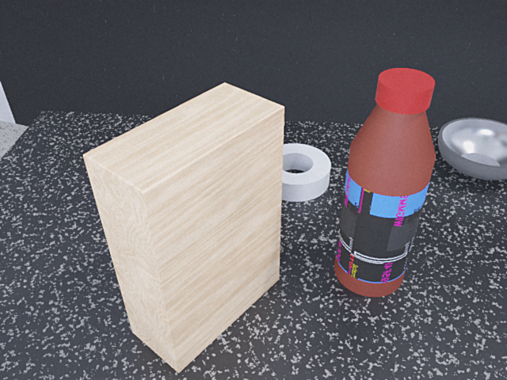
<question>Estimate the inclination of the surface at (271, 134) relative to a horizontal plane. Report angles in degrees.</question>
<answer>90 deg</answer>
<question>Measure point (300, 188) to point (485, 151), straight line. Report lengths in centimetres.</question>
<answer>19.7 cm</answer>
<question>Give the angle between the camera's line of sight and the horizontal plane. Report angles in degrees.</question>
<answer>39 deg</answer>
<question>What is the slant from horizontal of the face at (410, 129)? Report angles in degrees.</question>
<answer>68 deg</answer>
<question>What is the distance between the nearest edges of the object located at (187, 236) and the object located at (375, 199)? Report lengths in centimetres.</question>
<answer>4.2 cm</answer>
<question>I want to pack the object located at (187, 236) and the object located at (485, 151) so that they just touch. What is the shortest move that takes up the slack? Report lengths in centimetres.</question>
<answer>19.7 cm</answer>
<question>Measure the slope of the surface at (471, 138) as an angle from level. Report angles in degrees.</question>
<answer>43 deg</answer>
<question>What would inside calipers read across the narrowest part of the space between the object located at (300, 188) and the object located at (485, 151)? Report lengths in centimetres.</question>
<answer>10.3 cm</answer>
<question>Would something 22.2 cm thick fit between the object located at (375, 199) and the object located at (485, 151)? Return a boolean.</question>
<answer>false</answer>
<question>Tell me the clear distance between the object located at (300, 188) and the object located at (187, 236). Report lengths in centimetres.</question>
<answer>7.4 cm</answer>
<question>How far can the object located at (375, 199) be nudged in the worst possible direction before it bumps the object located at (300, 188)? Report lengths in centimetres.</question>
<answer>6.4 cm</answer>
